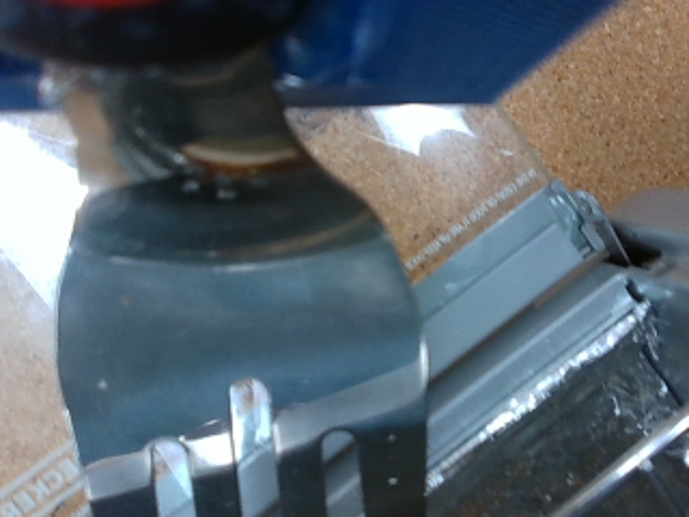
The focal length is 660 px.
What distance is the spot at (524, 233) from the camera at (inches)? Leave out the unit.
7.1
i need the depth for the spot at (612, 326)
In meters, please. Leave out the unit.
0.169
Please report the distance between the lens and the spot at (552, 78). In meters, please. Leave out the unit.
0.249
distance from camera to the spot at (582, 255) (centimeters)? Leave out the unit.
18.2
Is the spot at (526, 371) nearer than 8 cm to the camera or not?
No
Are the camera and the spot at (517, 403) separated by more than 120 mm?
Yes
